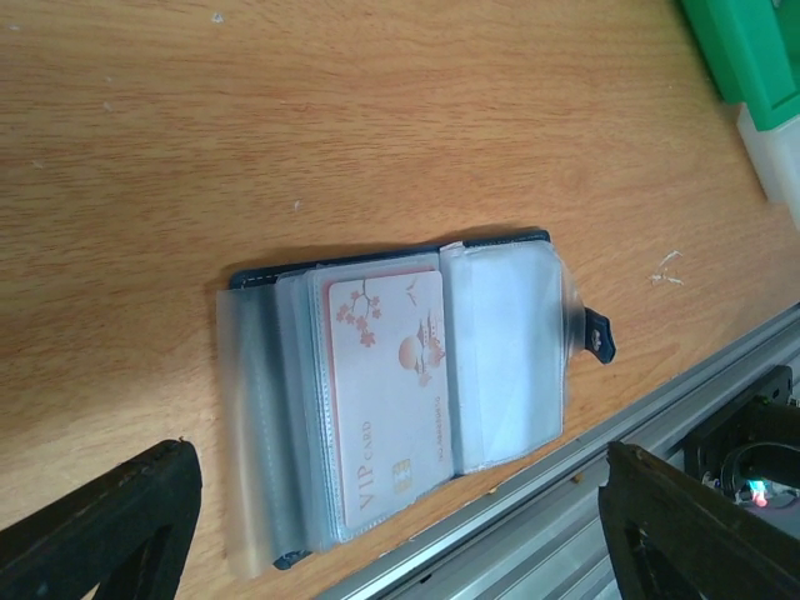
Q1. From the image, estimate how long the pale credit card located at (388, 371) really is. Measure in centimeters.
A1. 9 cm

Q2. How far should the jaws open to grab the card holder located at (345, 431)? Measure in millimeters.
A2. 95 mm

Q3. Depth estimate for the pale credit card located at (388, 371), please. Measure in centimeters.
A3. 18 cm

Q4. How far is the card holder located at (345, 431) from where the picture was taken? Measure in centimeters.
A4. 16 cm

